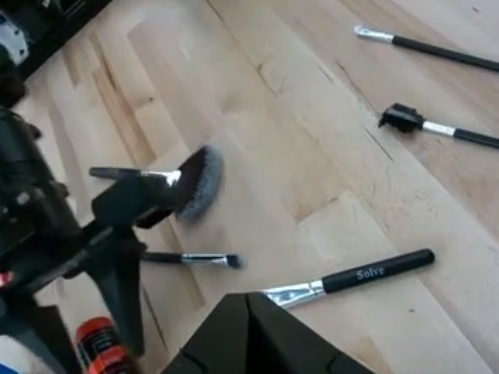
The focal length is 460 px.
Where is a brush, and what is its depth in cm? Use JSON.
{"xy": [195, 179], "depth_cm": 37.5}
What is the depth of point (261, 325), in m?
0.086
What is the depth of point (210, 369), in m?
0.068
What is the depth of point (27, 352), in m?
0.420
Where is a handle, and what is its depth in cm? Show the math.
Location: (405, 263)
Endpoints: (322, 286), (432, 255)
Size in the image = sqrt((432 - 322)^2 + (286 - 255)^2) = 114 px
True size ≈ 6.7 cm
Distance = focal length * true size / size in the image = 460 * 6.7 / 114 = 27.0 cm
